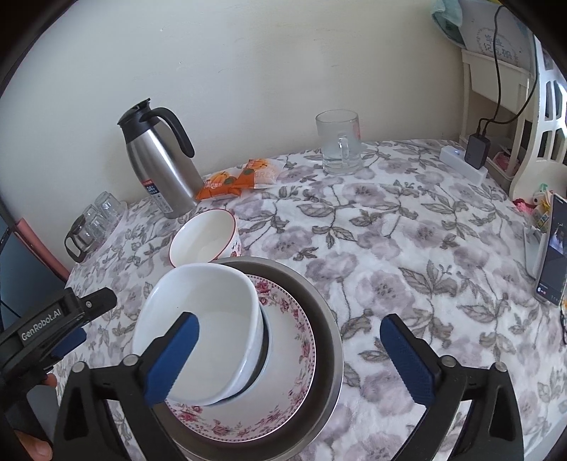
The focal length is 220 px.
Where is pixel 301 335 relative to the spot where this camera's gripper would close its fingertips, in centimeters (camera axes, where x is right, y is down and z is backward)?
(1.2, 4.5, -6.7)

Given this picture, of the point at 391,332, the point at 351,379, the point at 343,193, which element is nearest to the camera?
the point at 391,332

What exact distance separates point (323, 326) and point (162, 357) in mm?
143

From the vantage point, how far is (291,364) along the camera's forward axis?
0.626 ft

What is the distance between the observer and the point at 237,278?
0.16 m

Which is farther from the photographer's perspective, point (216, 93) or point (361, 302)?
point (216, 93)

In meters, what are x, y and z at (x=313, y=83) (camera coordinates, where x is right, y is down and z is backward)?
(0.061, -0.387, -0.395)

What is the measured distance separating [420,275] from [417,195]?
0.526 ft

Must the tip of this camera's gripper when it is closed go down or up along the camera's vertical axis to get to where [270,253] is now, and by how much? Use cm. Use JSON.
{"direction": "up", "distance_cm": 3.2}

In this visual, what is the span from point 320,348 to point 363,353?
0.07 m

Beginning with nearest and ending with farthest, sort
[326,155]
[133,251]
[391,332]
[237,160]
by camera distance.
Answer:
[391,332] → [326,155] → [133,251] → [237,160]

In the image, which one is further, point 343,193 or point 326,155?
point 326,155

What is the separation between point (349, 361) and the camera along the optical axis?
20.7 centimetres

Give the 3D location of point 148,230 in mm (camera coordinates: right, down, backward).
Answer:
(-349, -50, -466)

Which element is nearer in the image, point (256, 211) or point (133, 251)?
point (256, 211)

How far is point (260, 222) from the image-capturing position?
1.220ft

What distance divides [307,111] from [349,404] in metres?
0.57

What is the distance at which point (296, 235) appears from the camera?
0.33 metres

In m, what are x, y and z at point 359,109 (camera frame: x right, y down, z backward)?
(0.179, -0.348, -0.438)

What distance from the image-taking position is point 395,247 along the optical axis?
0.27 meters

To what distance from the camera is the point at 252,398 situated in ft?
0.58

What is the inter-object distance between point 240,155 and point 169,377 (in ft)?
1.85

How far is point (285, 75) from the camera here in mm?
381

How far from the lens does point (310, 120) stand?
1.537ft

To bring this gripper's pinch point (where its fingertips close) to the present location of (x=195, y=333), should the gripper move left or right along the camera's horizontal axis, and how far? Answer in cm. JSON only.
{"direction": "left", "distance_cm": 4.9}

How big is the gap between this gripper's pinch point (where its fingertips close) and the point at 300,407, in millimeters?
94
